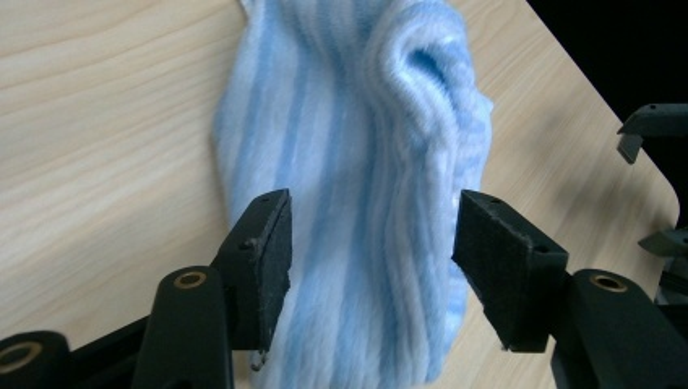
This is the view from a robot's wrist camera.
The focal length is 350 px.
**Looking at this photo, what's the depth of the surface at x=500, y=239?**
The camera is separated from the surface at x=500, y=239 by 8.0 centimetres.

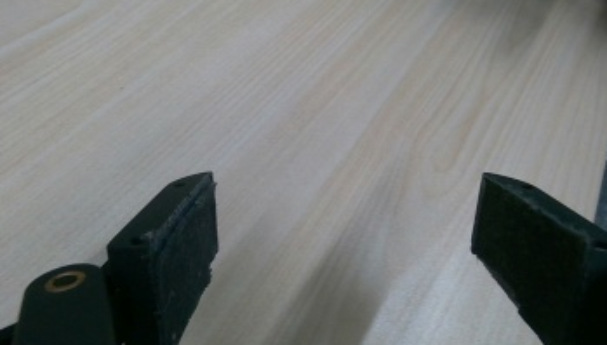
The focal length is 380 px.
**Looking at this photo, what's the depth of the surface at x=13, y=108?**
The camera is separated from the surface at x=13, y=108 by 12.7 centimetres.

